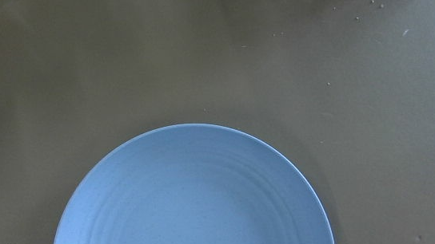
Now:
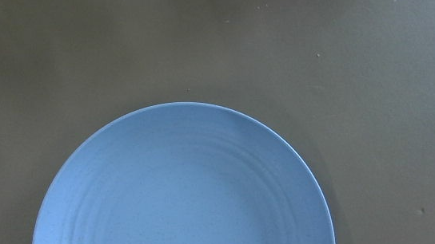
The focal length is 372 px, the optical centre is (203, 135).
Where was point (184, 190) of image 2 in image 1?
[195, 206]
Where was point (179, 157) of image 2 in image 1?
[192, 174]
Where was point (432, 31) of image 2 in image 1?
out of view
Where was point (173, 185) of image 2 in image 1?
[186, 200]
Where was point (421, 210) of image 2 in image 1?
[418, 236]
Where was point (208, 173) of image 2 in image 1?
[219, 191]
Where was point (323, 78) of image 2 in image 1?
[332, 106]
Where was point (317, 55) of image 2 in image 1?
[328, 83]
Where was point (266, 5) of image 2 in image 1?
[282, 33]
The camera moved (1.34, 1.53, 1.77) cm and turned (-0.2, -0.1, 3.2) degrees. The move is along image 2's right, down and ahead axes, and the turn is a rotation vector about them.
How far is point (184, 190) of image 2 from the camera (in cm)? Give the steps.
Match in image 1: (195, 206)
Lens distortion: small
Without the rotation = (195, 206) rotated by (0.2, 0.1, -3.2) degrees = (200, 205)
Shift in x = 200 - 184 = 16 px
Pixels from centre = 200 - 203 = -3 px
Depth = (focal length × move right - pixels from centre × move ahead) / shift = (372 × 1.34 - (-3) × 1.77) / 16 = (498.48 - (-5.31)) / 16 = 503.79 / 16 = 31.5 cm
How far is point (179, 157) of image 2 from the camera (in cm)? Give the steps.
Match in image 1: (192, 174)
Lens distortion: small
Without the rotation = (192, 174) rotated by (0.2, 0.1, -3.2) degrees = (195, 173)
Shift in x = 195 - 179 = 16 px
Pixels from centre = 195 - 203 = -8 px
Depth = (focal length × move right - pixels from centre × move ahead) / shift = (372 × 1.34 - (-8) × 1.77) / 16 = (498.48 - (-14.16)) / 16 = 512.64 / 16 = 32.0 cm
